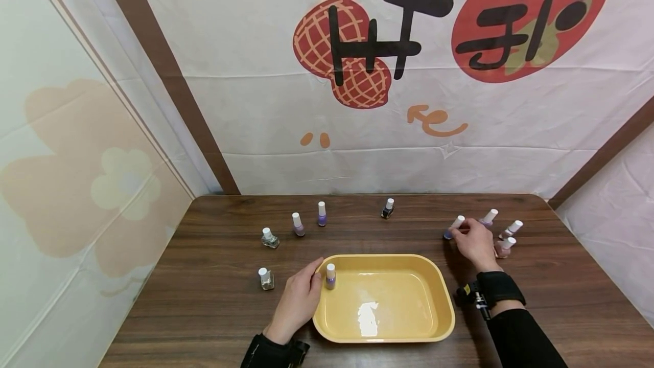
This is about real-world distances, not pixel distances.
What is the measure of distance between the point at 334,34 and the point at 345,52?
0.119ft

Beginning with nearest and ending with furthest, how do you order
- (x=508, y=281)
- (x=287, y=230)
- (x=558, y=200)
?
(x=508, y=281) → (x=287, y=230) → (x=558, y=200)

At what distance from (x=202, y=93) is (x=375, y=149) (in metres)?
0.392

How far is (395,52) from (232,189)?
0.553 meters

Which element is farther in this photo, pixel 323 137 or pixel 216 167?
pixel 216 167

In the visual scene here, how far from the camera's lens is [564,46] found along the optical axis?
0.440 meters

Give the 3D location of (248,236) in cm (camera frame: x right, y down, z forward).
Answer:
(-22.1, 14.6, 60.3)

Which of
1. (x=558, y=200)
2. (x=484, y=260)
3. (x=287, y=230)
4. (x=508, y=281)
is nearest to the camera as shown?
(x=508, y=281)

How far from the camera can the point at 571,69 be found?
46.9 centimetres

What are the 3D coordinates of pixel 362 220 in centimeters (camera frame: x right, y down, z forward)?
(6.1, 10.9, 64.9)

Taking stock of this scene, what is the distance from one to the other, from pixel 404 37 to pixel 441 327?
22.67 inches

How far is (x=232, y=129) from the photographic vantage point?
52.3 centimetres

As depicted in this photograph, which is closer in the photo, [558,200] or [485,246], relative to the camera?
[485,246]

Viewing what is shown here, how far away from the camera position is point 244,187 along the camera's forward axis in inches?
26.79

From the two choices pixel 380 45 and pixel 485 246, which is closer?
pixel 380 45

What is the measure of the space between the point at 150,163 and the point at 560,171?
100.5 centimetres

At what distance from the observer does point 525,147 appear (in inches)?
23.72

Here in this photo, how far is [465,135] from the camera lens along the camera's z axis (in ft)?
1.906

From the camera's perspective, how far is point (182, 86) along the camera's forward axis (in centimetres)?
46.2

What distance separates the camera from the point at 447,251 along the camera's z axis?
1.895ft

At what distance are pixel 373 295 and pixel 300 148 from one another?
38.4 centimetres

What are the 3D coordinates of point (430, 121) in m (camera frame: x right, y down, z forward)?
(0.205, -0.153, 0.552)

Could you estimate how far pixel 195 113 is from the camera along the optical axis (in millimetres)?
504
